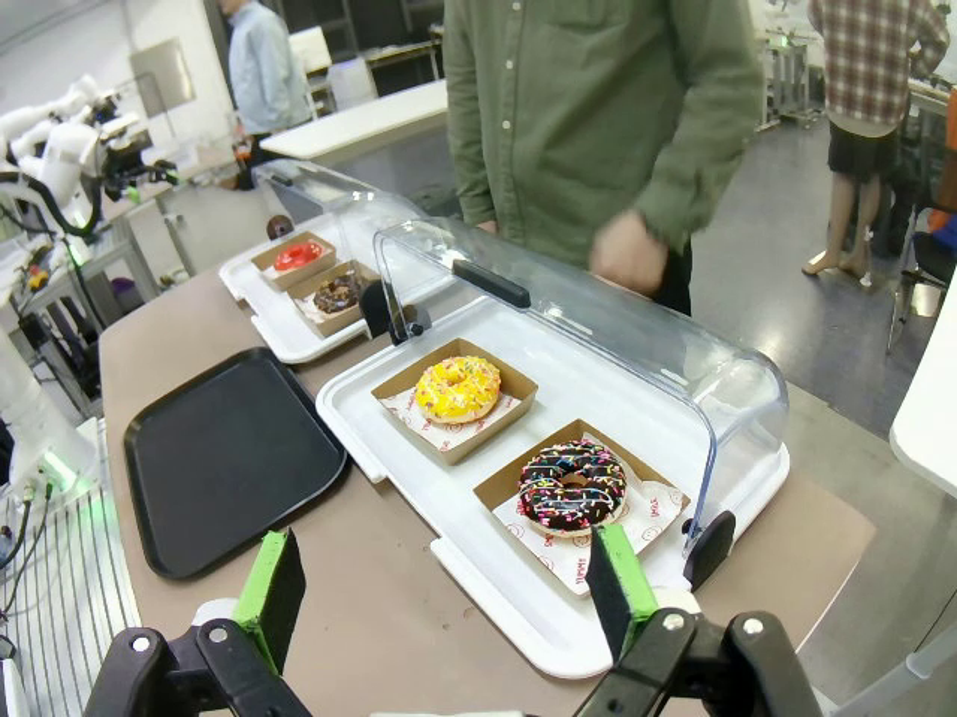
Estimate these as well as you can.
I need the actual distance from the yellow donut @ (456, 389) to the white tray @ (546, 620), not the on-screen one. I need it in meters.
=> Best guess: 0.265 m.
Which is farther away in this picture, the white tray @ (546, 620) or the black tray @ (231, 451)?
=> Probably the black tray.
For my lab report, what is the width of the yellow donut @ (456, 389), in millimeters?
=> Around 90 mm across.
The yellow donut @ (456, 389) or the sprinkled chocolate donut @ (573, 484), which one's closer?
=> the sprinkled chocolate donut
